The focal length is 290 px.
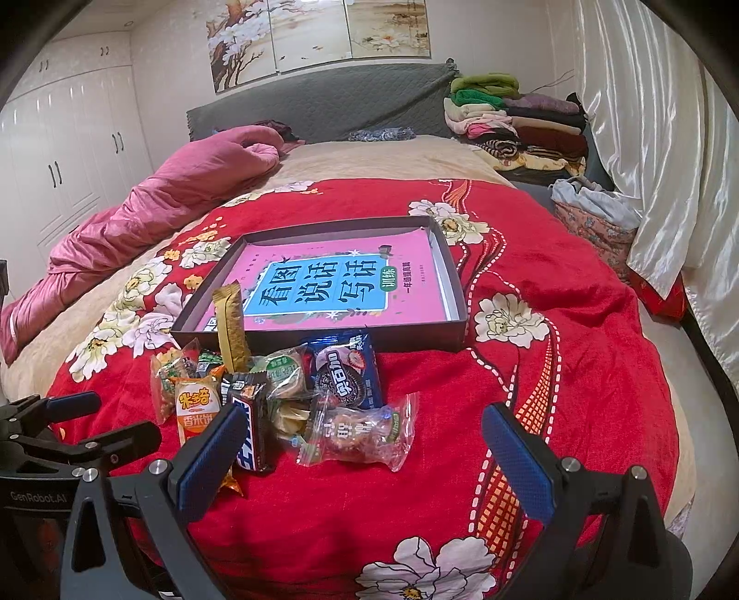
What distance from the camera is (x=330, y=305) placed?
0.302 metres

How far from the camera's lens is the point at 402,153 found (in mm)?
1053

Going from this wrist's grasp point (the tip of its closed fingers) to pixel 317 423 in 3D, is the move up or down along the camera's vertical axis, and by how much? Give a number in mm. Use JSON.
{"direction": "down", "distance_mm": 34}

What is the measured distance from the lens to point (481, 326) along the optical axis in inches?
10.70

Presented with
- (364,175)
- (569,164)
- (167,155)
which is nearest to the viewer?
(364,175)

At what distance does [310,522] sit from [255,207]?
626 millimetres

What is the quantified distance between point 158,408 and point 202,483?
202 mm

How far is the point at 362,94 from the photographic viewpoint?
154.5 centimetres

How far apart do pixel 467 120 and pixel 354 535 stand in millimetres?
1844

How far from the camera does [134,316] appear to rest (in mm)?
351

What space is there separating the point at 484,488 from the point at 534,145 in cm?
184.5

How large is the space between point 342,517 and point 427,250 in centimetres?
31.6

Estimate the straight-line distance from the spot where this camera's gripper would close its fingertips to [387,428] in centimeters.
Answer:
5.8

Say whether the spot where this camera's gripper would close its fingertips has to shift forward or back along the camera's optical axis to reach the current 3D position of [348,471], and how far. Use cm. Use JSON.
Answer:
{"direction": "forward", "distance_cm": 4.8}

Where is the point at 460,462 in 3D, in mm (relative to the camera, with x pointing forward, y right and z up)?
(169, 64, -95)

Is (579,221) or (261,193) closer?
(261,193)

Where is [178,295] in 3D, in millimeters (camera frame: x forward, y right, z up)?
(355, -282, 41)

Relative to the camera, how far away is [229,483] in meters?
0.168

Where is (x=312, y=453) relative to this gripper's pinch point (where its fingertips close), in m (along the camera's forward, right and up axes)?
(0.044, -0.037, -0.050)

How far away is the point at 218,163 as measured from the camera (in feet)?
2.280

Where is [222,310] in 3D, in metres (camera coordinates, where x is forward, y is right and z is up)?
(0.216, -0.120, 0.010)

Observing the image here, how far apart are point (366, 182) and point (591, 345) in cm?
61.6

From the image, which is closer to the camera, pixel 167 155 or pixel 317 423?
pixel 317 423

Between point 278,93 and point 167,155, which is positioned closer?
point 278,93

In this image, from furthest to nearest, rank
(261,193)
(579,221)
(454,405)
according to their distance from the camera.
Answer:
(579,221)
(261,193)
(454,405)

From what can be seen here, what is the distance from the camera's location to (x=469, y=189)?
575 mm

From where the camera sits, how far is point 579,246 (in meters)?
0.331
